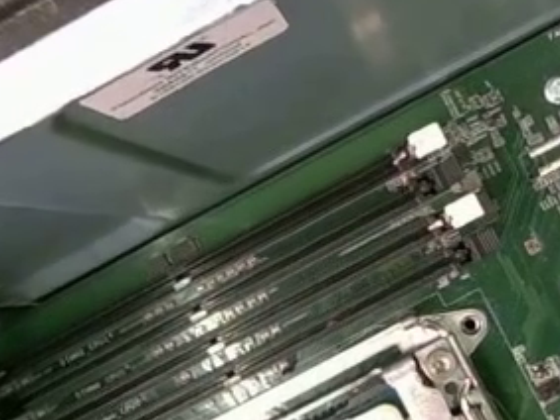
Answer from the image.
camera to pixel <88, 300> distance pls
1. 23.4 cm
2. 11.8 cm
1

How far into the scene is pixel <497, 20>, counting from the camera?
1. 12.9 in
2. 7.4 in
2

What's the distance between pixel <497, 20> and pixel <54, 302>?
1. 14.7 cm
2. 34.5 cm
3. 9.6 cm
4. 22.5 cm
1

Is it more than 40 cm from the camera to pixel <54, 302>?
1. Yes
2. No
2

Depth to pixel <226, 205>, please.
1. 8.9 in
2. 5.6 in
1

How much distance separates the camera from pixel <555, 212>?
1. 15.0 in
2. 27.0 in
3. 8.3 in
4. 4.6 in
3

